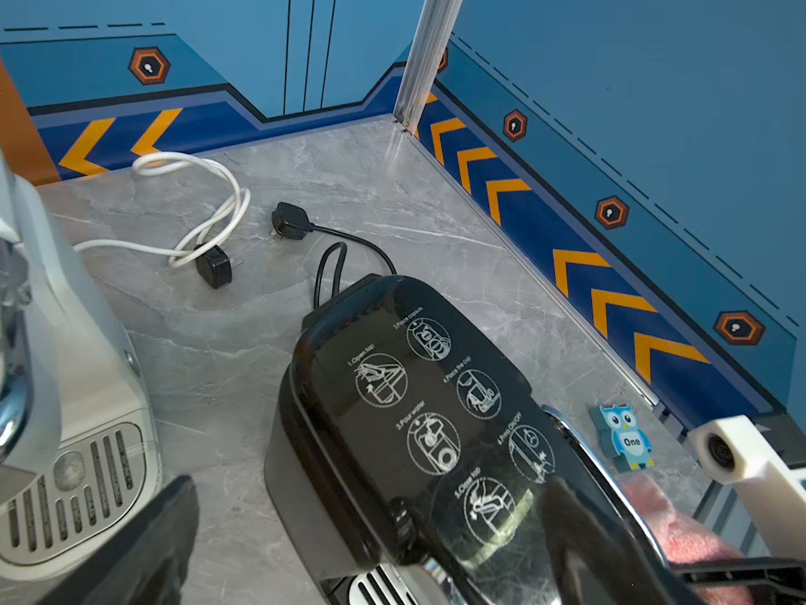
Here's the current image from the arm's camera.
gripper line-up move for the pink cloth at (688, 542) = 0.173 m right; 0.121 m down
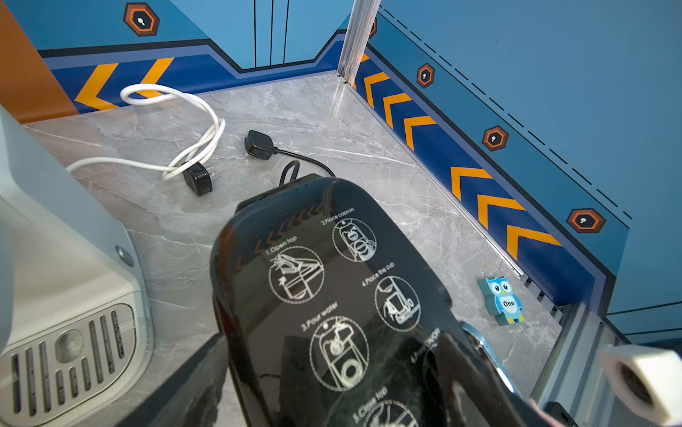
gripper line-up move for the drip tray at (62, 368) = 0.253 m left; 0.136 m down
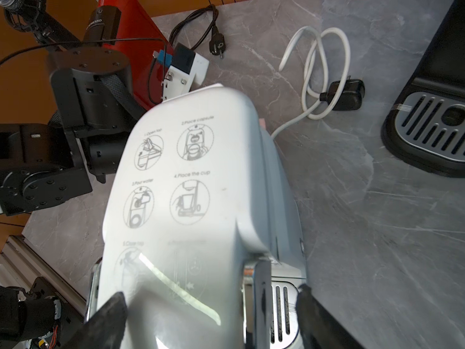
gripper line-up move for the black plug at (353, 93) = 0.201 m right; 0.061 m up
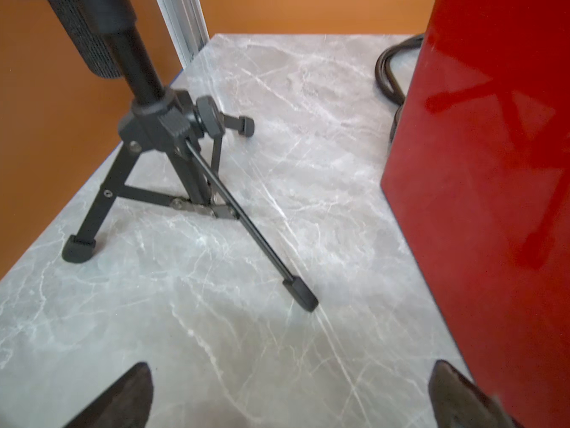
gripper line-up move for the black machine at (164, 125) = 0.061 m left; 0.063 m up
